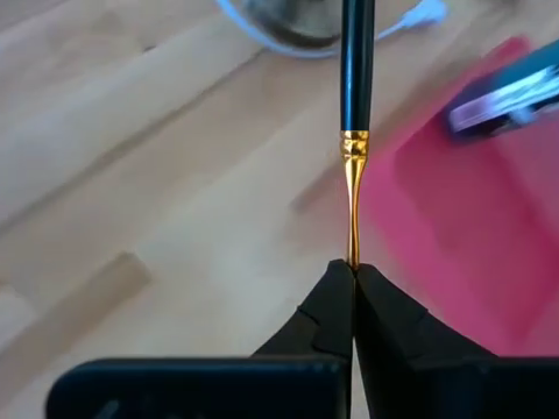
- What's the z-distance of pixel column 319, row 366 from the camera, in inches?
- Approximately 1.4 in
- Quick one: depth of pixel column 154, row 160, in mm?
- Approximately 239 mm
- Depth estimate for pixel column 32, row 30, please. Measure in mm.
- Approximately 223 mm
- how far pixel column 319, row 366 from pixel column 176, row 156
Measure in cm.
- Approximately 22.5 cm
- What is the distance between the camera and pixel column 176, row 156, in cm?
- Approximately 24.4 cm
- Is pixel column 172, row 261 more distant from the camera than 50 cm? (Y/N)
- N
